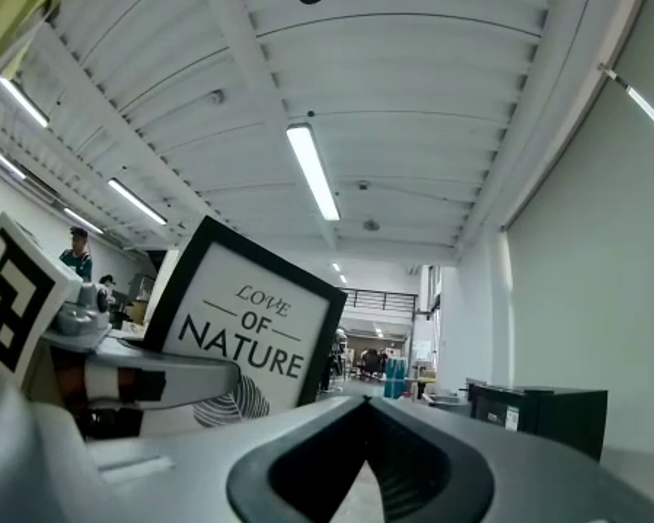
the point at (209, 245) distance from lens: 0.2 metres.
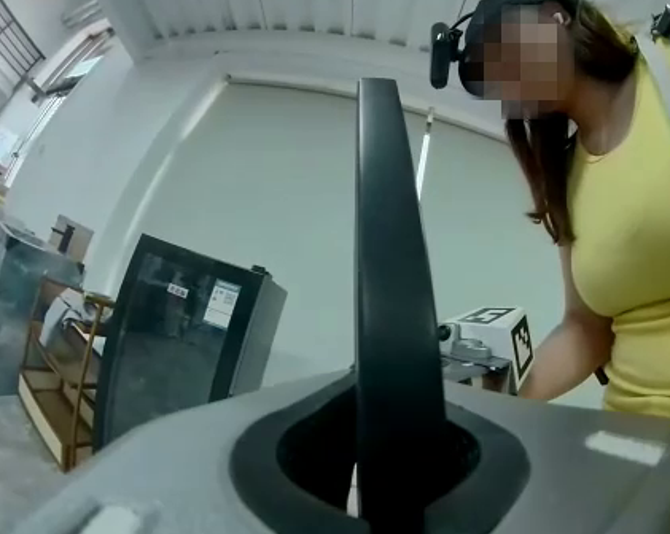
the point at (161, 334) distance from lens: 0.5 metres.
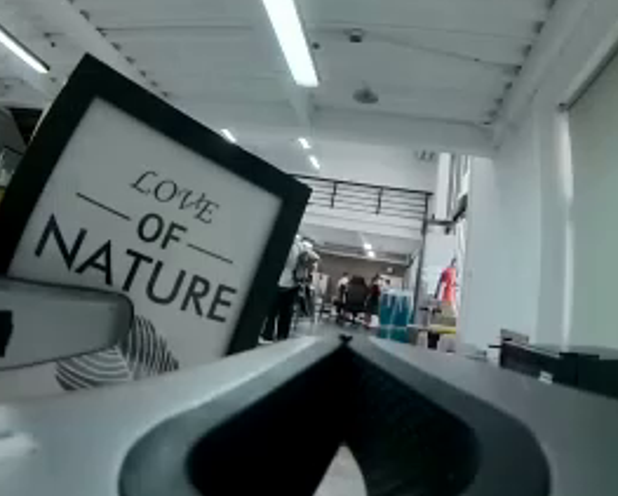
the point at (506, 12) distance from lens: 1.7 metres.
